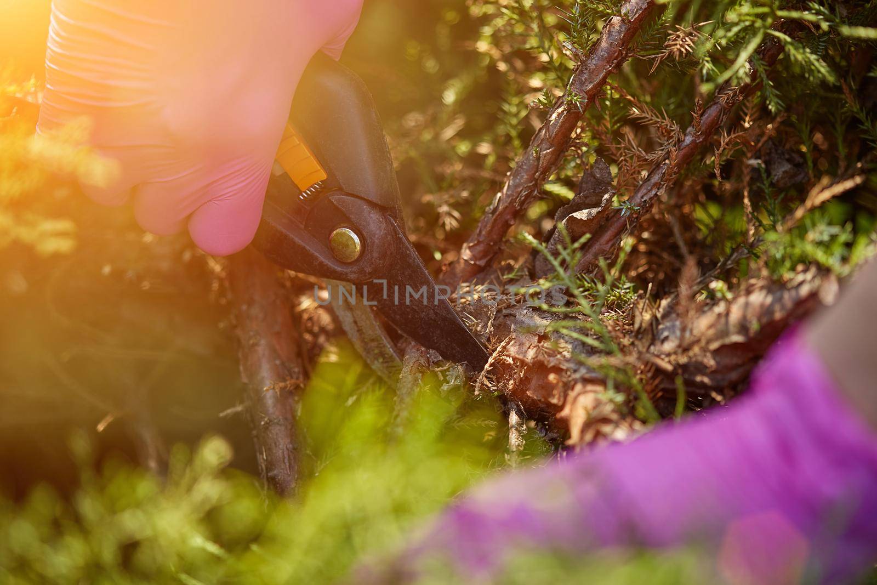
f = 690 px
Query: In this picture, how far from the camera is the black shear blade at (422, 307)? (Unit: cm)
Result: Maybe 25cm.
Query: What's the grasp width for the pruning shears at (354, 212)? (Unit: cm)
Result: Around 5cm, I'd say.
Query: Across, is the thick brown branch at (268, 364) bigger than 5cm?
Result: No.
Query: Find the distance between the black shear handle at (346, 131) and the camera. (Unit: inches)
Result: Estimated at 9in.
